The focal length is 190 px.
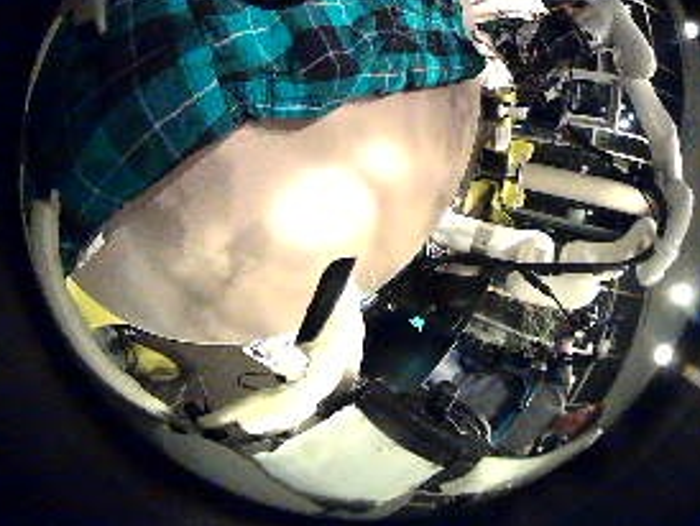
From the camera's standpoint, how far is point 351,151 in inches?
7.03

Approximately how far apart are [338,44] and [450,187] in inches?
14.77

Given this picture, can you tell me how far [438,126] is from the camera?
9.71 inches

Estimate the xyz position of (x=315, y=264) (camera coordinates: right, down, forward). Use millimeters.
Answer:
(-39, 2, 229)

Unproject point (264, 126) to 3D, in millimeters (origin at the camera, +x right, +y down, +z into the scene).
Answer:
(-73, -99, 120)

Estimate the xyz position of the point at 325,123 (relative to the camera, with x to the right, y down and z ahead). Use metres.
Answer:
(-0.026, -0.124, 0.146)

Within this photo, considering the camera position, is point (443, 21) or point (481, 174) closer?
point (443, 21)

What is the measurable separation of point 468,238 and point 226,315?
48.5 centimetres

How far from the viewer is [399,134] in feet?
0.673

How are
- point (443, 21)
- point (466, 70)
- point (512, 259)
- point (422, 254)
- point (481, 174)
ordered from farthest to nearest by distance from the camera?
point (481, 174)
point (422, 254)
point (512, 259)
point (466, 70)
point (443, 21)

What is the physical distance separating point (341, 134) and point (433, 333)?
0.434m

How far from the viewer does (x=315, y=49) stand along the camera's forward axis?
0.209 feet

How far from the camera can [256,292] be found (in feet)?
0.658

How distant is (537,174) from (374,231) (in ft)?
13.615

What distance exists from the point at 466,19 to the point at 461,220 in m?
0.529

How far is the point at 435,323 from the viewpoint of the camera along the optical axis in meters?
0.416

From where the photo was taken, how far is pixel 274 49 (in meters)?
0.060

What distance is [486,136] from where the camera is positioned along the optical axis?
7.166 ft

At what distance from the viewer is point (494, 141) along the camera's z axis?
2.507 meters

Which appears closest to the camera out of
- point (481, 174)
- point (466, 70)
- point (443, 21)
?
point (443, 21)

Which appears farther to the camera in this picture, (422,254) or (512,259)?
(422,254)

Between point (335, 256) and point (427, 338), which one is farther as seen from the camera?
point (427, 338)

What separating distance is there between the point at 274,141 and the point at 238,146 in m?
0.030
